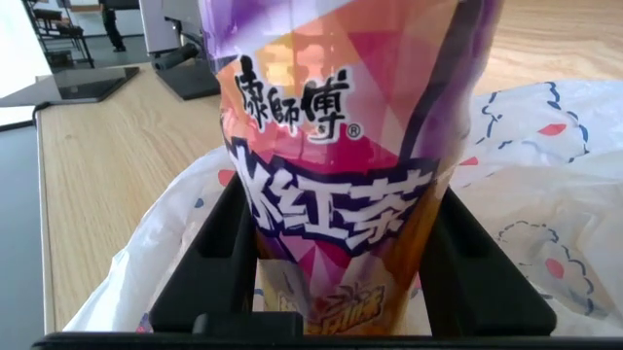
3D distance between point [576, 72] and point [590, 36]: 30 mm
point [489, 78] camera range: 344 mm
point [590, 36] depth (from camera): 269 mm
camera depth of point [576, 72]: 285 mm
